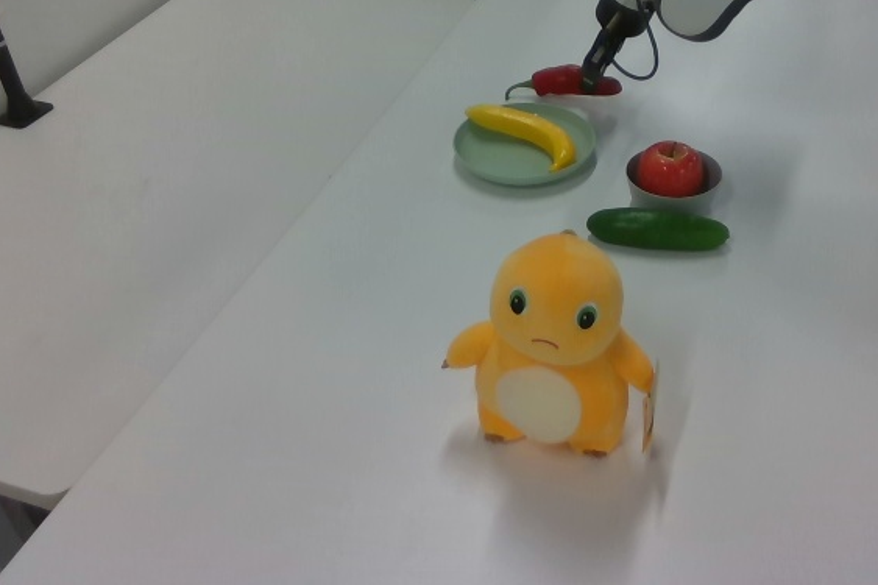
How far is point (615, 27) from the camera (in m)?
1.276
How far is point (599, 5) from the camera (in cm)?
128.5
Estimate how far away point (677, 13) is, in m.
1.098
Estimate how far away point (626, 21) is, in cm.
126.3
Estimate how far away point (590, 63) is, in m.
1.303
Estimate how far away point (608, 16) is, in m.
1.271
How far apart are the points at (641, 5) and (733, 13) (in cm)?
17.4
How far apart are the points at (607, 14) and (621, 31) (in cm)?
3.0
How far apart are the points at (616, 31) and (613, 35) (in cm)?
0.7
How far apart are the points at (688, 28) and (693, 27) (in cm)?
0.6
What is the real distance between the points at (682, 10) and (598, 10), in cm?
21.2
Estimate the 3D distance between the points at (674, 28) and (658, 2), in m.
0.036
